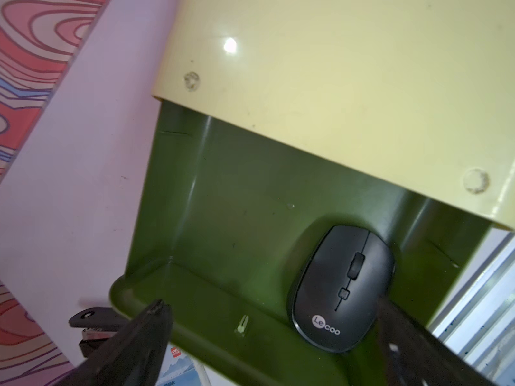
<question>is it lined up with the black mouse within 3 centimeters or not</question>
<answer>Nope</answer>
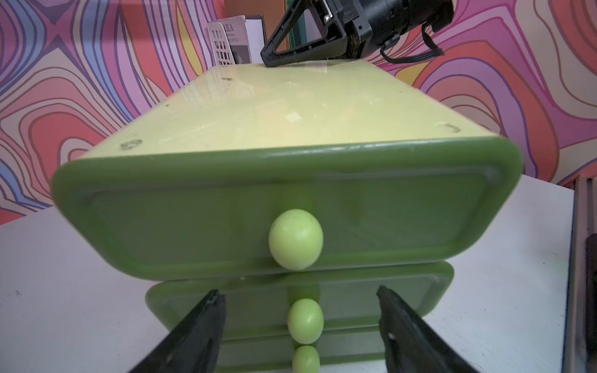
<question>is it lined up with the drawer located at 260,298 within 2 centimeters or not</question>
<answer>Nope</answer>
